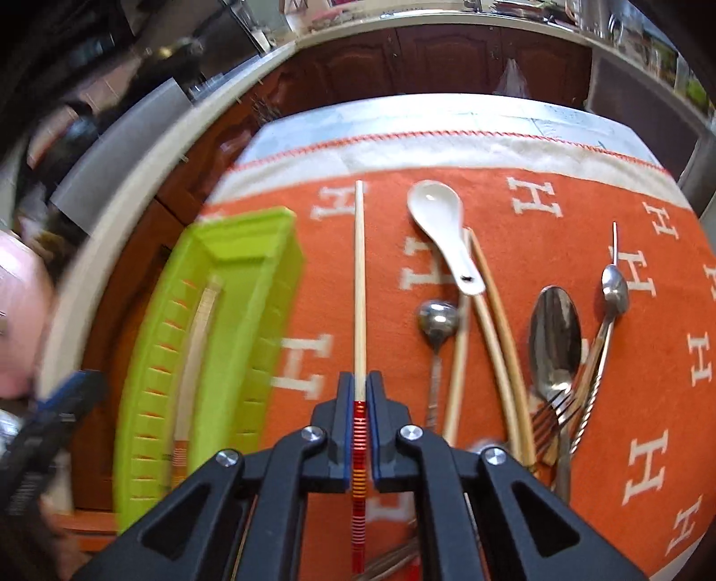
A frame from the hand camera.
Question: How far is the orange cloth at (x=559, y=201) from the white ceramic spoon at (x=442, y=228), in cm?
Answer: I get 11.9 centimeters.

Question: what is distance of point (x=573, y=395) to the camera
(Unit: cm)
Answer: About 11.8 centimeters from the camera.

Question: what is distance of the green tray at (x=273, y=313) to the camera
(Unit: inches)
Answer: Roughly 6.6 inches from the viewpoint.

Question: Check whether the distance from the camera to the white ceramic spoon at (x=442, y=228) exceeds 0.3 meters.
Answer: no

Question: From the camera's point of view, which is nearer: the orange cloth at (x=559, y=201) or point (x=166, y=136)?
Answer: The nearer one is the orange cloth at (x=559, y=201).

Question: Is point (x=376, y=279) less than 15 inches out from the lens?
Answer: yes

